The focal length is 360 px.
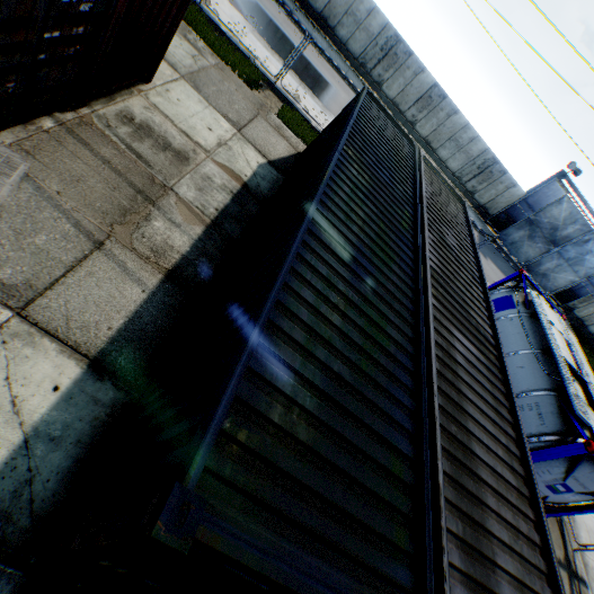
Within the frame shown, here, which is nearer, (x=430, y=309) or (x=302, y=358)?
(x=302, y=358)

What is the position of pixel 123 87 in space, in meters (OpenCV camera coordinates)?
(-4.00, -4.85, 8.08)

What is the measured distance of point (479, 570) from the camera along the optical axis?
13.0 ft

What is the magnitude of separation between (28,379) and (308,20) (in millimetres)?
26535

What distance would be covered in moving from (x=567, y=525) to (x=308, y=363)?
47.9ft

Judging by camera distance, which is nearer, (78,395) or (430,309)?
(78,395)

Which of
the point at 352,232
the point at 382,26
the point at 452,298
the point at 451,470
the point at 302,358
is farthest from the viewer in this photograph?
the point at 382,26

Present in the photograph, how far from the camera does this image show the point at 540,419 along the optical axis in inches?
379

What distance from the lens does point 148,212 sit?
22.7 feet

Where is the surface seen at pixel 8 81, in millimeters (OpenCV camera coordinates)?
(-4116, -3086, 5009)

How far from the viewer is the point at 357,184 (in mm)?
6837

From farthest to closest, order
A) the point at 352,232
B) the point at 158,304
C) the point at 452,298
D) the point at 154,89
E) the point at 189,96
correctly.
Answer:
the point at 189,96, the point at 154,89, the point at 452,298, the point at 158,304, the point at 352,232

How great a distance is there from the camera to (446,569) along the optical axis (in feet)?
11.4

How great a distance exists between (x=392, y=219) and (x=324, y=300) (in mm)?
3611

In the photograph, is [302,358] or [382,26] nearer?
[302,358]

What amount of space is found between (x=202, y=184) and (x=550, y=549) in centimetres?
886

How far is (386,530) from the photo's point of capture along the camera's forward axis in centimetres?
335

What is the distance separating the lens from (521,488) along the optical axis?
5.42 m

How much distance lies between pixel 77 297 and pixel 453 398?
226 inches

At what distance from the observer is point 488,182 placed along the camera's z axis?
2712 cm

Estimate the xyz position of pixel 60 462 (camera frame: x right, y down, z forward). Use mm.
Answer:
(-2799, 1944, 4398)

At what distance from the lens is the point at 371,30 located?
22676mm

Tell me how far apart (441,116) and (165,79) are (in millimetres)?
22071
